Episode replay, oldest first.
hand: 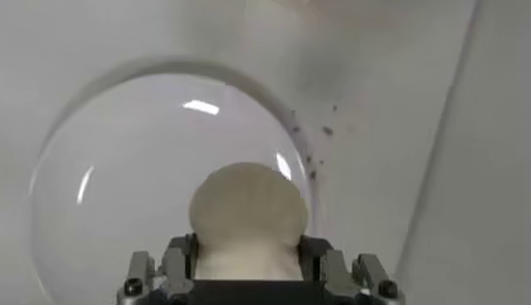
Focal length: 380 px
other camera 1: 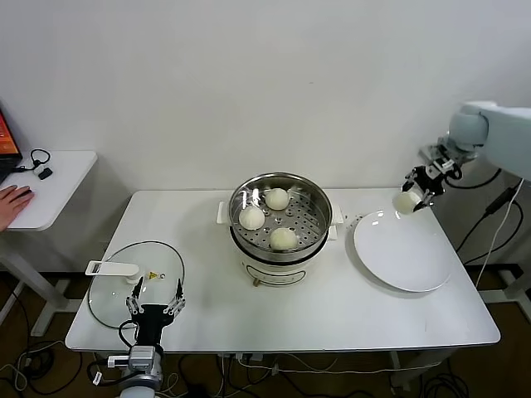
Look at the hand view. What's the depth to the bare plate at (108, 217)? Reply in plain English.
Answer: About 15.8 in.
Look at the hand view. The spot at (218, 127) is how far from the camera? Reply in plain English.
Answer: It's about 16.7 in away.
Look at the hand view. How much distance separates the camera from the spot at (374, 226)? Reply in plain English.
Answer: Depth: 19.5 in.
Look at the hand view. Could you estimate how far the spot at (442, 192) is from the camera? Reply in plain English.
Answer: It's roughly 20.3 in from the lens.
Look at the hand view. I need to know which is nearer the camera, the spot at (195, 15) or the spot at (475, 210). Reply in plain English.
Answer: That's the spot at (195, 15).
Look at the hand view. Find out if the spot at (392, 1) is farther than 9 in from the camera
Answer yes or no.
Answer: yes
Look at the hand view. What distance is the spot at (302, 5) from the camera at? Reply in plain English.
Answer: It's roughly 17.7 in from the lens.
